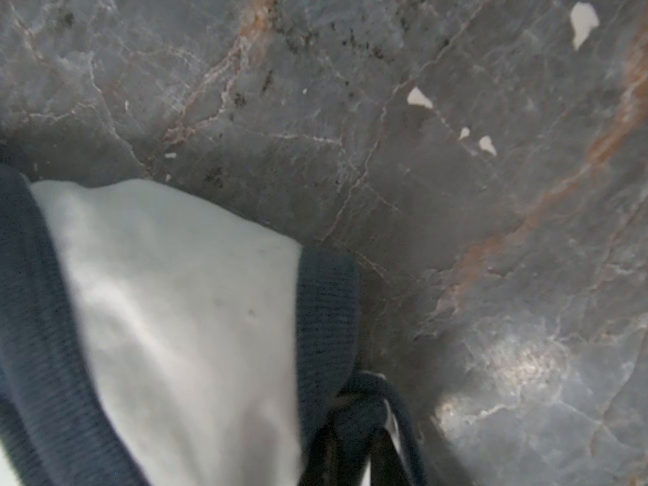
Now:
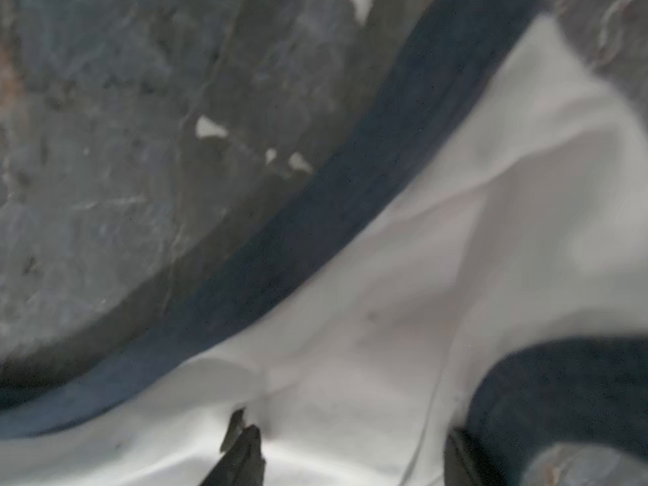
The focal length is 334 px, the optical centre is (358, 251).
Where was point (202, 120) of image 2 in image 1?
[415, 90]
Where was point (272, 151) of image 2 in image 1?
[467, 130]
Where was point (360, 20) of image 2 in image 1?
[575, 45]
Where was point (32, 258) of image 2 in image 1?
[219, 168]
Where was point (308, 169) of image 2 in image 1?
[493, 151]
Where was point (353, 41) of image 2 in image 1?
[564, 59]
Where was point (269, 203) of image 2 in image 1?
[449, 173]
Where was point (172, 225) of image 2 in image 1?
[357, 171]
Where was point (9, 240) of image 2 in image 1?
[203, 148]
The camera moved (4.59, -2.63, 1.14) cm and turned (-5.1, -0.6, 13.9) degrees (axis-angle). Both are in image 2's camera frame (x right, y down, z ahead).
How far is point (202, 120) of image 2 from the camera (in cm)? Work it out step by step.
Same point in image 1: (415, 90)
Lens distortion: small, but non-square pixels can throw off triangulation
Depth ≈ 8.6 cm
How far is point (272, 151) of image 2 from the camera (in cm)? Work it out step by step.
Same point in image 1: (467, 130)
Lens distortion: small, but non-square pixels can throw off triangulation
Depth ≈ 8.6 cm
